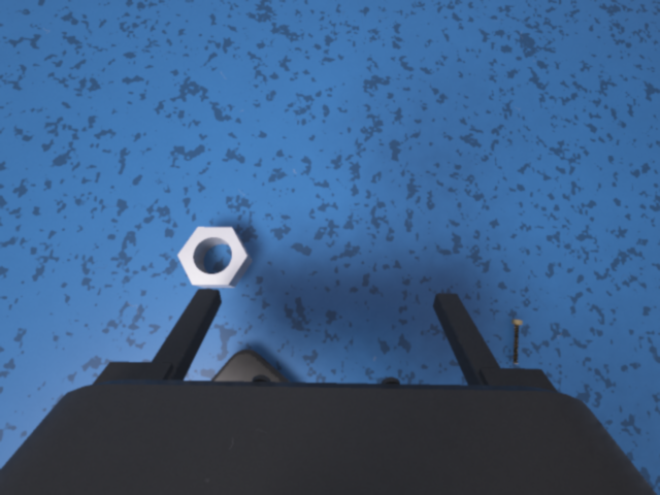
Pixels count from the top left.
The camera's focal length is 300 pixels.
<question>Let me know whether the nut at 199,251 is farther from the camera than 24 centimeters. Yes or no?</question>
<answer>no</answer>
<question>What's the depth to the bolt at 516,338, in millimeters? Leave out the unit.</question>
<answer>180</answer>
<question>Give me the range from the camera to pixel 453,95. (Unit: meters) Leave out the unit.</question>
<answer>0.219</answer>
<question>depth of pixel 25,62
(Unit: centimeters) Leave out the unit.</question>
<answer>19.6</answer>
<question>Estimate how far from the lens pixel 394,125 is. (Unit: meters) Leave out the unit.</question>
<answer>0.209</answer>
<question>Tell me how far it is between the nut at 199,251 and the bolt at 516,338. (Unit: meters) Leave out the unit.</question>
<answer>0.195</answer>
